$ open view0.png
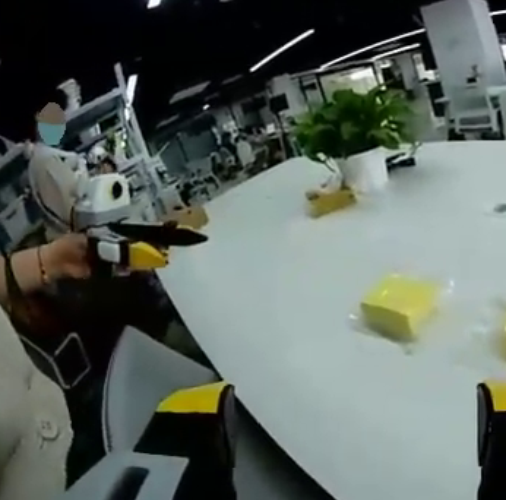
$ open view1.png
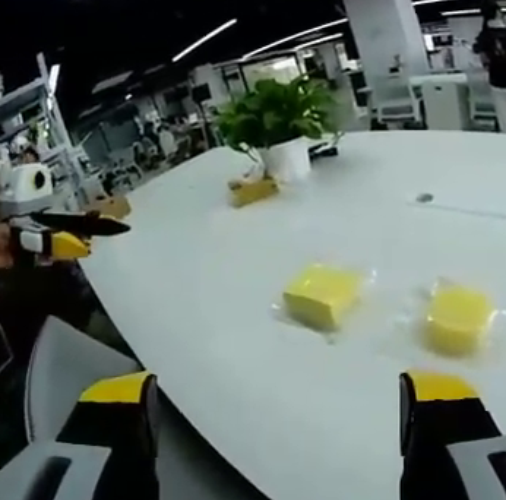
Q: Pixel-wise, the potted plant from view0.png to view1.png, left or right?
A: left
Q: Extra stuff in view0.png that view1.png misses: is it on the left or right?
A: left
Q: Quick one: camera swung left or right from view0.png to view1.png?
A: right
